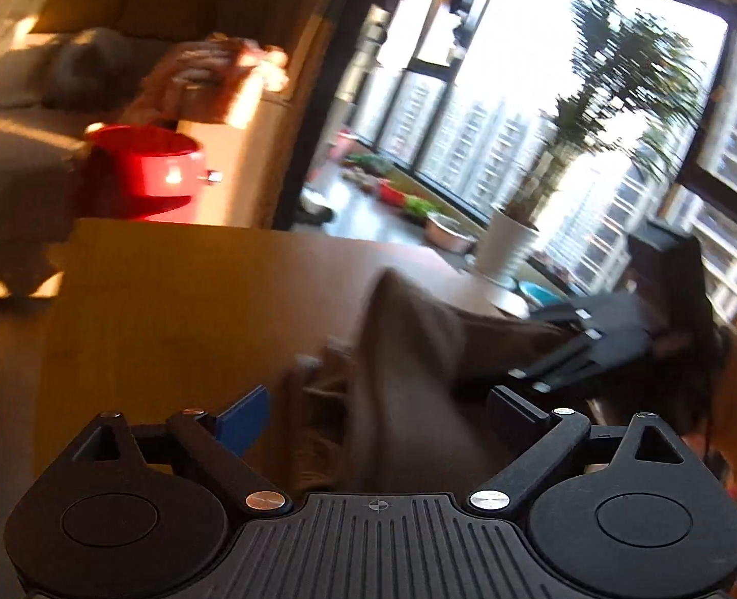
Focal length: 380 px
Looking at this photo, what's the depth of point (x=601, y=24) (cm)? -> 138
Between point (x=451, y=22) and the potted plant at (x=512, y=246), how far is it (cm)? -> 203
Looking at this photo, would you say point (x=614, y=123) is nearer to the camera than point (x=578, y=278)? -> yes
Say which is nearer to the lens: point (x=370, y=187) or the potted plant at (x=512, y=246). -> potted plant at (x=512, y=246)
